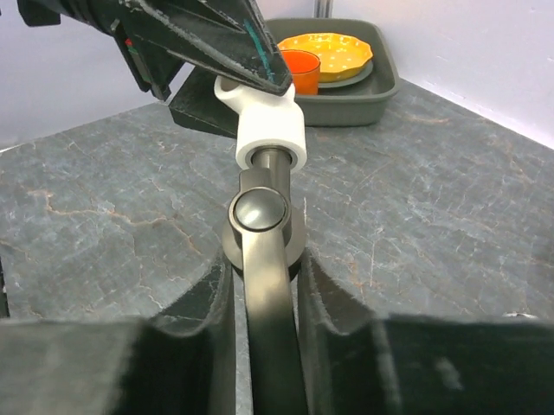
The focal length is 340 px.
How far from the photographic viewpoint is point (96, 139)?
52.1cm

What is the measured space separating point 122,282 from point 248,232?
28.5 centimetres

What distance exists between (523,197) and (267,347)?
1.541ft

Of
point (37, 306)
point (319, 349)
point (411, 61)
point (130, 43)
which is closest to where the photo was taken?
point (319, 349)

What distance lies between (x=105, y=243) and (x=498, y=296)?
0.42 metres

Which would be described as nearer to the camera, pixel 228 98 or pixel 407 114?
pixel 228 98

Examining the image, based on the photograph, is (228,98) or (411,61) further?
(411,61)

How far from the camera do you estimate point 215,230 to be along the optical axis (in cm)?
39.3

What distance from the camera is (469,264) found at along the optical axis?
35.9 cm

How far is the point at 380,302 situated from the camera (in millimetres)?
329

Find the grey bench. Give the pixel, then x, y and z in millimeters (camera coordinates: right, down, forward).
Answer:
[415,207], at (174, 0, 418)

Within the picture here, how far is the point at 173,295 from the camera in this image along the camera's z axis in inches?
13.18

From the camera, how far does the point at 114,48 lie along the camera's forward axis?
578 mm

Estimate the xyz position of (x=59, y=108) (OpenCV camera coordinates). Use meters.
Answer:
(-0.377, -0.174, 0.584)

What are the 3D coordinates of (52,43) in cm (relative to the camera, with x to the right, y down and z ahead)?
(-35.0, -25.9, 52.6)

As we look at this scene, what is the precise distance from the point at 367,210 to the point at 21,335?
1.329 ft

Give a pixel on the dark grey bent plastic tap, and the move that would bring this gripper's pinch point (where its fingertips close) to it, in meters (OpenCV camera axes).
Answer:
(260,213), offset (-0.003, -0.019, -0.035)

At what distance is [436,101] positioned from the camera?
1.974ft

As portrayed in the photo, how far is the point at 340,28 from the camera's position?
72.0 centimetres
